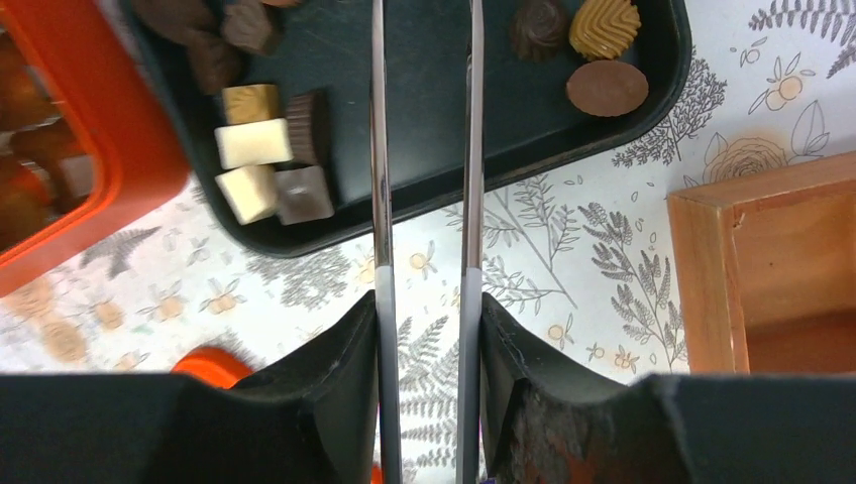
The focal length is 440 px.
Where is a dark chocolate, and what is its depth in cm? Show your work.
Position in the image: (542, 20)
Endpoints: (511, 30), (567, 30)
Size in pixels = 567 - 511 = 56 px
Actual size ≈ 2.6 cm
Depth = focal length · actual size / size in pixels = 440 · 2.6 / 56 = 20.4 cm
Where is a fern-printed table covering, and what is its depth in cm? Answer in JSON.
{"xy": [165, 291], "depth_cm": 26.4}
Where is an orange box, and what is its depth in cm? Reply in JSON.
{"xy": [61, 30], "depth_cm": 19.5}
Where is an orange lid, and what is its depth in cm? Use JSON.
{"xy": [209, 363], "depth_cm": 26.2}
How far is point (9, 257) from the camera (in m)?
0.205
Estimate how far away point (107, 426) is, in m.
0.032
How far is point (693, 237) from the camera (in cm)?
20.3
